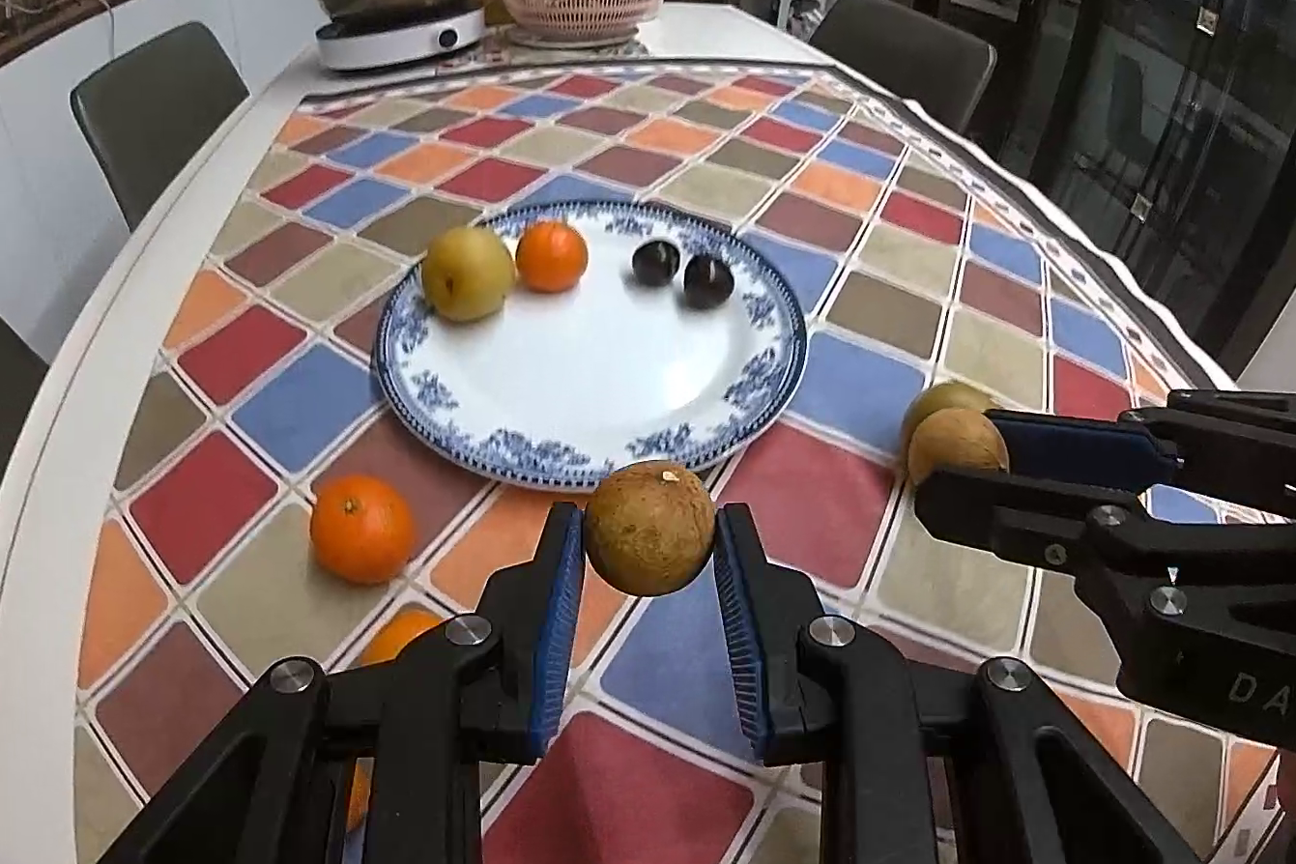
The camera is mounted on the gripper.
<question>If you ran a tape measure from the lens to each object, which of the small round brown fruit near (648,528) or the yellow pear would give the smaller reading?</question>
<answer>the small round brown fruit</answer>
<question>Which side edge of the image, left or right, would the blue-and-white plate near (424,381) reach first if pushed sideways along the shortest route out?</question>
<answer>left</answer>
